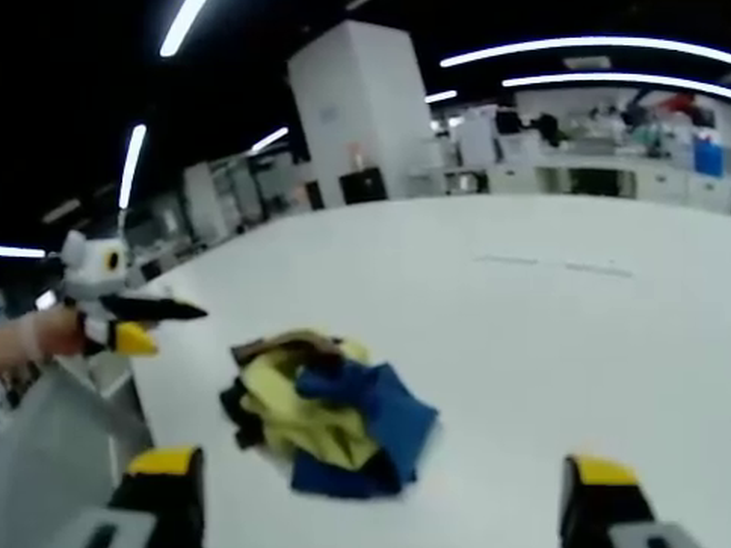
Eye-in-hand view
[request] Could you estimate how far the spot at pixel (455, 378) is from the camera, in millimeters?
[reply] 285
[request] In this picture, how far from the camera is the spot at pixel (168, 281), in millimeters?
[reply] 1233
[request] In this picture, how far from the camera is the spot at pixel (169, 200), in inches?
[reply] 197.7
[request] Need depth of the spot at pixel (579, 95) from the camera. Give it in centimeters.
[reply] 426.8
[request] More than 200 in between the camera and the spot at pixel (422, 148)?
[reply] Nope.
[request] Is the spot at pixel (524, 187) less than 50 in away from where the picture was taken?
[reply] Nope.
